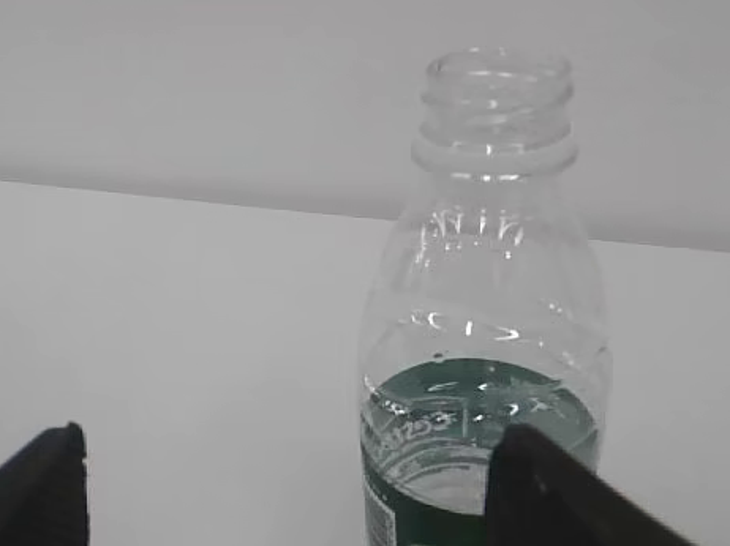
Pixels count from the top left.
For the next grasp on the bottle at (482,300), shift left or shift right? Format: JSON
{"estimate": "right"}
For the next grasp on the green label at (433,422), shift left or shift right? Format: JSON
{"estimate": "right"}
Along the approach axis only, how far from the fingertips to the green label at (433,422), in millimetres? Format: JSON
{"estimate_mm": 54}
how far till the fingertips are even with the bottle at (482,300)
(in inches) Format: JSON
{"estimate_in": 10.4}
